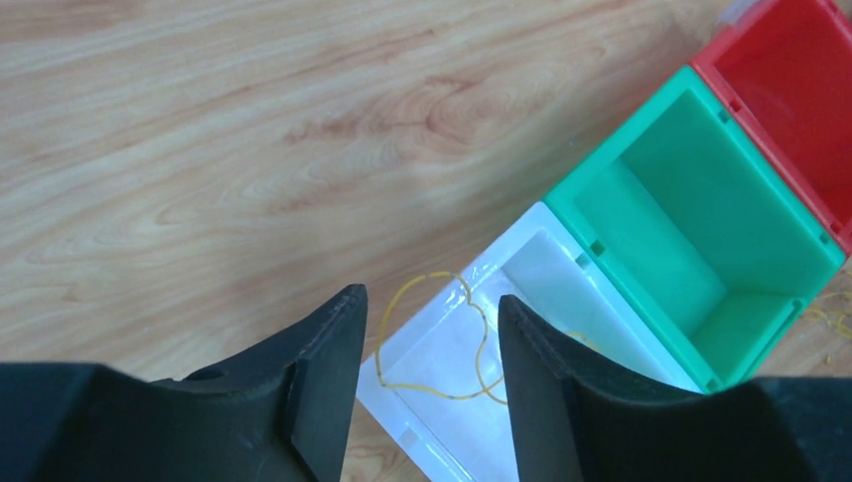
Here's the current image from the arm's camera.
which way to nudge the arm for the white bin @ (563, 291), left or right It's right for the white bin @ (563, 291).
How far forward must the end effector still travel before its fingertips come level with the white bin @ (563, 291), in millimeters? About 45 millimeters along the axis.
